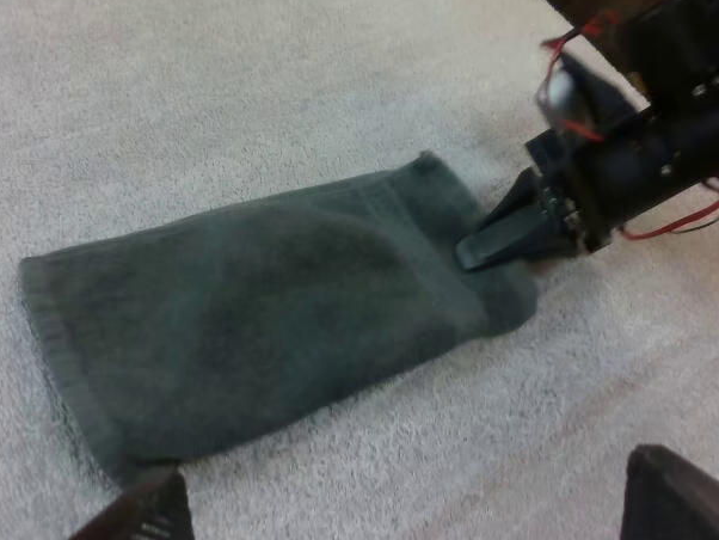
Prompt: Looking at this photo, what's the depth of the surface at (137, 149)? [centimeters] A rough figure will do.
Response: 46 cm

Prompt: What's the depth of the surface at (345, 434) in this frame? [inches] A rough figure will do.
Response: 16 in

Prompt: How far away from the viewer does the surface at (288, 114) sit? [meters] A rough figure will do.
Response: 0.51 m

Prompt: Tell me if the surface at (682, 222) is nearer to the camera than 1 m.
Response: yes

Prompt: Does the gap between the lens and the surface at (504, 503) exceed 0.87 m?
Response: no

